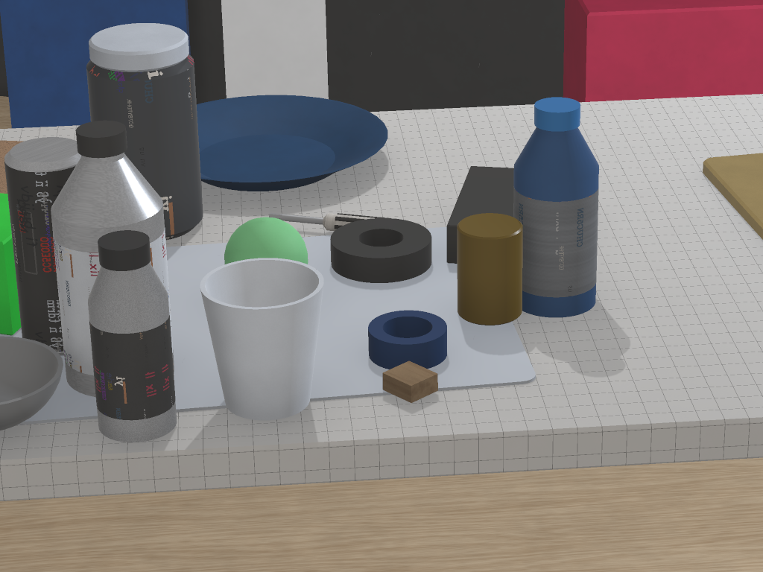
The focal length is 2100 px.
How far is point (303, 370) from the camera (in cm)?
126.5
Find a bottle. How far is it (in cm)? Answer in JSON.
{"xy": [131, 342], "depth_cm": 122.1}
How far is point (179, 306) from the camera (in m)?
1.422
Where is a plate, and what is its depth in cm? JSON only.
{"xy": [282, 141], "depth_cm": 170.2}
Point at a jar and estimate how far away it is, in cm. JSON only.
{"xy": [152, 111], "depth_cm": 148.2}
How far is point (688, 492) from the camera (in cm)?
297.0
